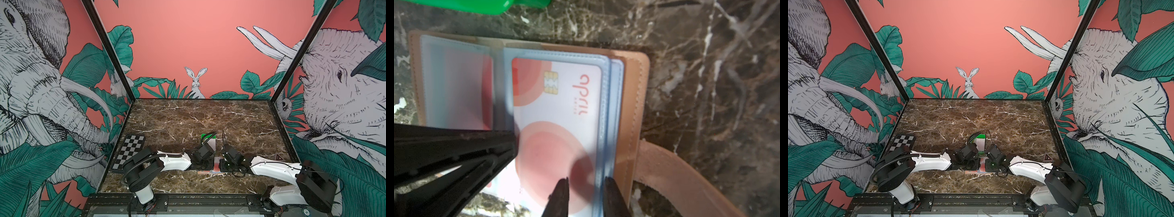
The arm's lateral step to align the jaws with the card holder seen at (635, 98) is 2.5 centimetres to the right.
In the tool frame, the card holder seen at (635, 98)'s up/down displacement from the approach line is 4.2 centimetres up.
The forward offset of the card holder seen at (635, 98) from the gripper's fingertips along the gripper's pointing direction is 1.3 centimetres.
